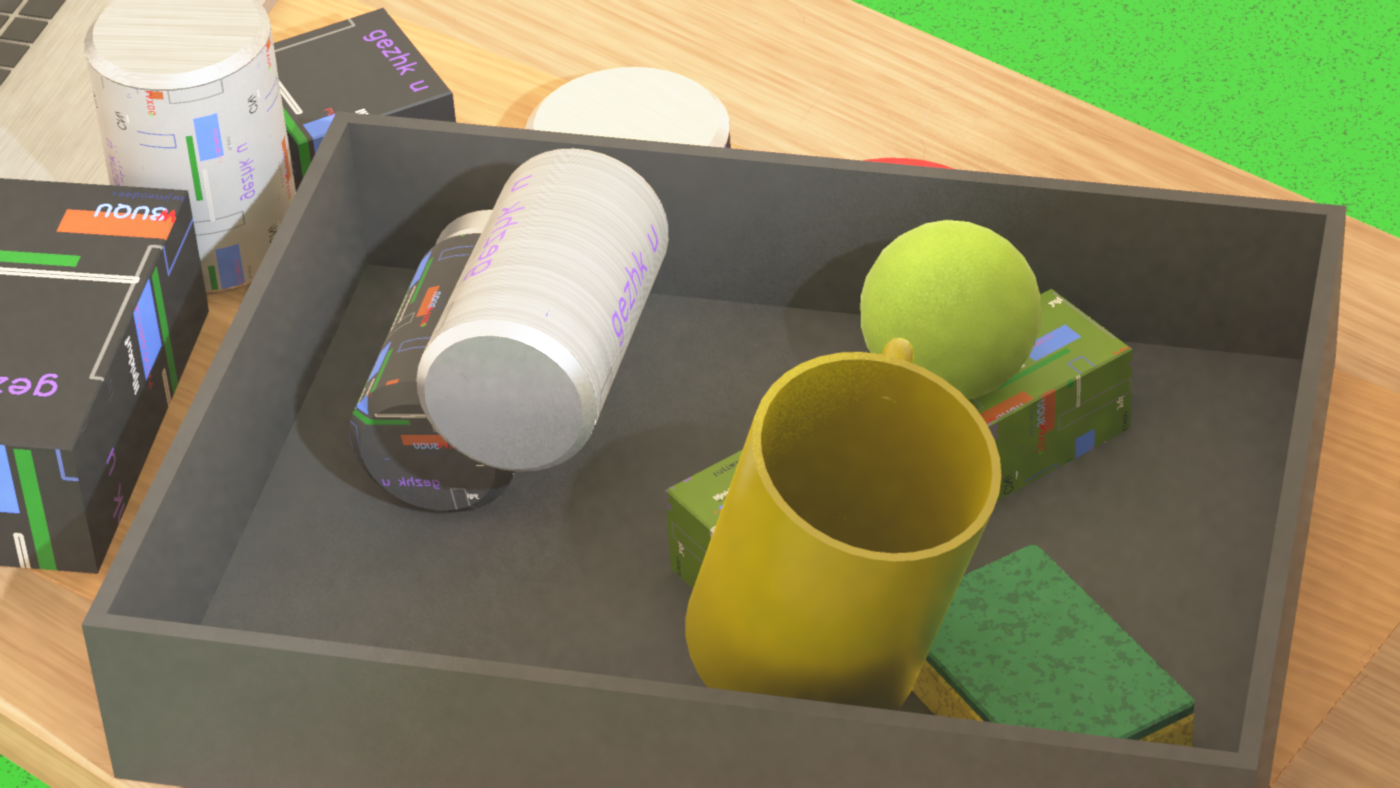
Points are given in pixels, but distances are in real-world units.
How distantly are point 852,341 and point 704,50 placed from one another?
21.7cm

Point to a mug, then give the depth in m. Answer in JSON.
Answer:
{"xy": [862, 489], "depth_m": 1.324}

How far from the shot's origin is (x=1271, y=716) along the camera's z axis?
128.7cm

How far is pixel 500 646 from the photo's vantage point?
1393 mm

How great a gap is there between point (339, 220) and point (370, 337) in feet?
0.159

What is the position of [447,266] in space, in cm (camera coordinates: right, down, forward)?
(-9.7, -4.9, 146.4)

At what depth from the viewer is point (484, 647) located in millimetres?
1393

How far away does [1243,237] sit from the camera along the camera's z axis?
4.791 feet

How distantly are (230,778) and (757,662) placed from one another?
0.199 m

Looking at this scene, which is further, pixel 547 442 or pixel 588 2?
pixel 588 2

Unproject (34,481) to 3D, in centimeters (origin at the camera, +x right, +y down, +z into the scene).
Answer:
(-24.5, 3.2, 141.1)

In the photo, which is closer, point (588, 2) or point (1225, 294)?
point (1225, 294)

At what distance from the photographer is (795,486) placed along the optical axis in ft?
4.343

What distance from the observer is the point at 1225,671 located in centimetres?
136.4

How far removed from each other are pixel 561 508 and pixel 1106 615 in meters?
0.223

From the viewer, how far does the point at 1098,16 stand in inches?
119.47

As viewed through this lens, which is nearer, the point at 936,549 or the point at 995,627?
the point at 936,549

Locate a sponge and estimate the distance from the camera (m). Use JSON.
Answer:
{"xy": [1047, 659], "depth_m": 1.331}

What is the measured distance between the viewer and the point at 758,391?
1.495 m
